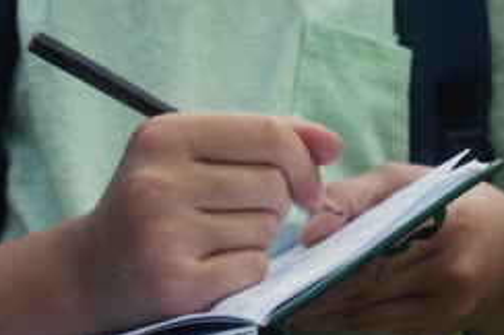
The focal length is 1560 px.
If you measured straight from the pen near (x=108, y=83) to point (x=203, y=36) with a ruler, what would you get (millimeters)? 111
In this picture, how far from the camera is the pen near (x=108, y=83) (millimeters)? 654
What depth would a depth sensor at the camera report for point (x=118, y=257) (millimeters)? 658
